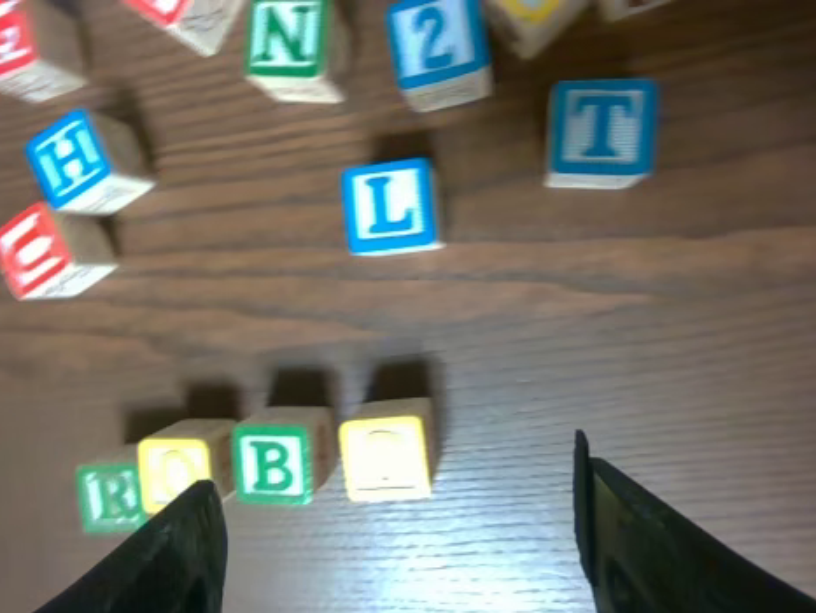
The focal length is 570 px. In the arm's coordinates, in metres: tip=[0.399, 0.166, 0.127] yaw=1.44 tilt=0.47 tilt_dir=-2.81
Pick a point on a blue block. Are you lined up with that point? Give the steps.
Blue block: pixel (387, 190)
Going straight down, the gripper lands at: (461, 396)
Gap right in the picture ≈ -0.023 m
Gap up in the picture ≈ 0.076 m
Picture right, in the arm's axes = (cos(yaw), sin(yaw)) = (cos(1.44), sin(1.44)) = (0.130, 0.991)
Picture up, in the arm's axes = (-sin(yaw), cos(yaw)) = (-0.991, 0.130)
Move = gap right × picture right + gap up × picture up = -0.023 × (0.130, 0.991) + 0.076 × (-0.991, 0.130) = (-0.078, -0.013) m
New position = tip + move = (0.399, 0.166) + (-0.078, -0.013) = (0.321, 0.153) m
Distance to move = √((-0.078)² + (-0.013)²) = 0.079 m
Lined up (within 0.02 m)? 0.079 ≥ 0.02, so no
